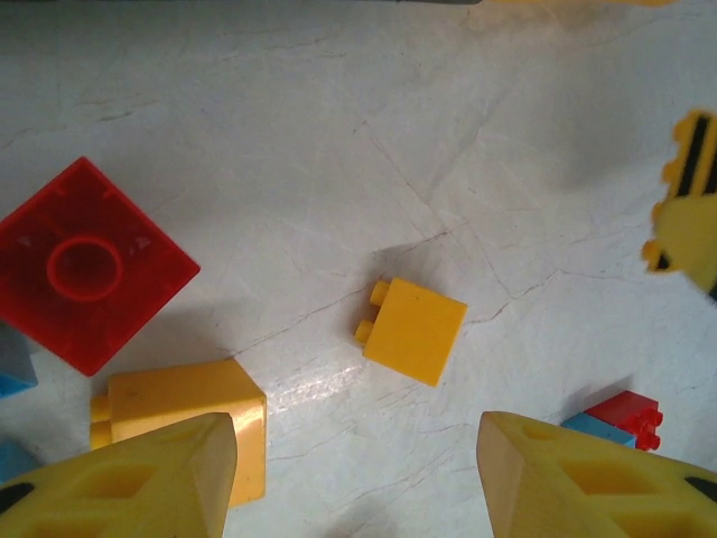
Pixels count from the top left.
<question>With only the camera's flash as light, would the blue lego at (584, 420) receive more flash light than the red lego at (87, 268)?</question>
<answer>No.</answer>
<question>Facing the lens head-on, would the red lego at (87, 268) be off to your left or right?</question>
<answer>Right.</answer>
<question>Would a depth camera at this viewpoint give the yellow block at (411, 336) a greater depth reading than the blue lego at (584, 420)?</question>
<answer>No.</answer>
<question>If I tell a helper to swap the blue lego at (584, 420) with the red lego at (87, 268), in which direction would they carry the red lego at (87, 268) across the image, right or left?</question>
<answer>Right.</answer>
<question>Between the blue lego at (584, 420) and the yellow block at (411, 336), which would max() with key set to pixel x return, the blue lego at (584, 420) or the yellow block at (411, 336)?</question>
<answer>The blue lego.</answer>
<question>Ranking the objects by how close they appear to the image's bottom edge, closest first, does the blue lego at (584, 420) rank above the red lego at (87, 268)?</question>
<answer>Yes.</answer>
